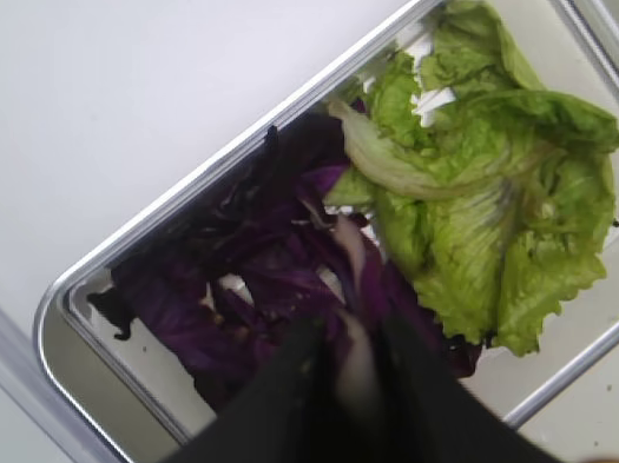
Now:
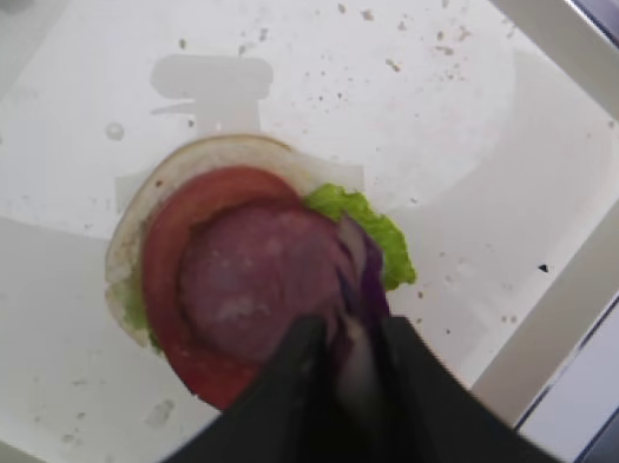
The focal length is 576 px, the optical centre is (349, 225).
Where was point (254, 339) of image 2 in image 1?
out of view
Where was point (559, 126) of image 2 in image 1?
out of view
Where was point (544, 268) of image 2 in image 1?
out of view
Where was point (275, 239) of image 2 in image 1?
out of view
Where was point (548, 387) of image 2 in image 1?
out of view
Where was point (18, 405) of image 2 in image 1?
out of view
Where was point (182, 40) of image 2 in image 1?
[610, 384]
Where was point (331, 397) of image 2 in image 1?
on the gripper
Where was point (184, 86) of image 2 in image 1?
[601, 416]
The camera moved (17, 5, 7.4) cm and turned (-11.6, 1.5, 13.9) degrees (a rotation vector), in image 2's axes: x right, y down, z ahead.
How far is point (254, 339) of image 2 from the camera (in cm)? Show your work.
Match in image 1: out of view, so can't triangulate
Depth ≈ 17.6 cm
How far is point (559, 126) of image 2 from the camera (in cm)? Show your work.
Match in image 1: out of view, so can't triangulate
Depth ≈ 22.5 cm
